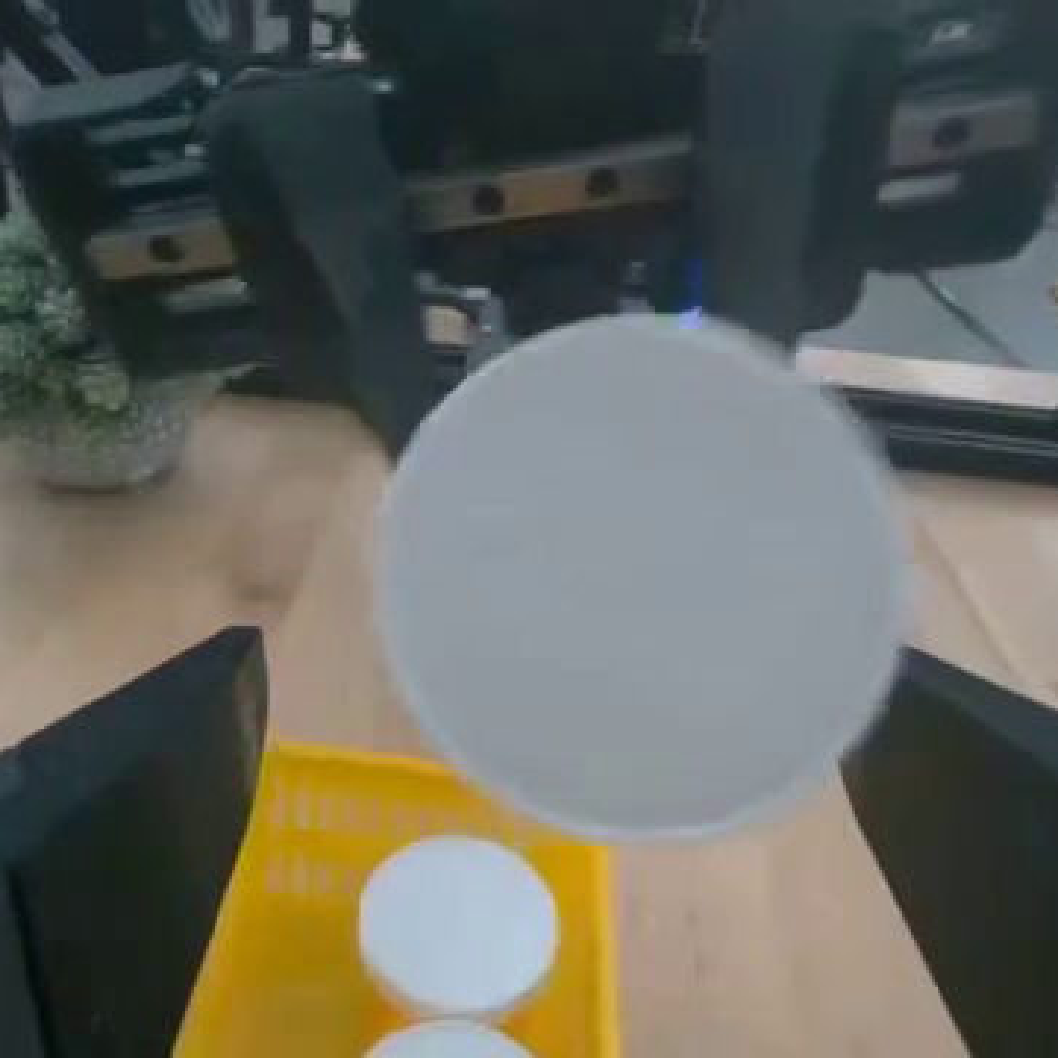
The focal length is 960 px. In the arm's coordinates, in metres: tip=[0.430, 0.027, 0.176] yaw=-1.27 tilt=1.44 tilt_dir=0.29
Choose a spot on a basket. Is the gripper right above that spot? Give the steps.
Basket: at (286, 1003)
Spot straight below the gripper: below the image
Error right in the image ≈ -0.046 m
Error up in the image ≈ 0.079 m
Image right, in the arm's axes = (cos(yaw), sin(yaw)) = (cos(-1.27), sin(-1.27)) = (0.296, -0.955)
Image up, in the arm's axes = (-sin(yaw), cos(yaw)) = (0.955, 0.296)
Move = error right × image right + error up × image up = -0.046 × (0.296, -0.955) + 0.079 × (0.955, 0.296) = (0.062, 0.067) m
Target = tip + move = (0.430, 0.027) + (0.062, 0.067) = (0.492, 0.094) m
Distance to move = √(0.062² + 0.067²) = 0.091 m
Lined up (within 0.02 m)? 0.091 ≥ 0.02, so no
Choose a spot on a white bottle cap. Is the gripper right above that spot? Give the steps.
White bottle cap: at (648, 553)
Spot straight below the gripper: below the image
Error right in the image ≈ 0.000 m
Error up in the image ≈ -0.026 m (as if seen from straight overhead; perspective puts the point's pixel above the landing spot)
Image right, in the arm's axes = (cos(yaw), sin(yaw)) = (cos(-1.27), sin(-1.27)) = (0.296, -0.955)
Image up, in the arm's axes = (-sin(yaw), cos(yaw)) = (0.955, 0.296)
Move = error right × image right + error up × image up = 0.000 × (0.296, -0.955) + (-0.026) × (0.955, 0.296) = (-0.025, -0.008) m
Target = tip + move = (0.430, 0.027) + (-0.025, -0.008) = (0.405, 0.019) m
Distance to move = √((-0.025)² + (-0.008)²) = 0.026 m
Lined up (within 0.02 m)? 0.026 ≥ 0.02, so no
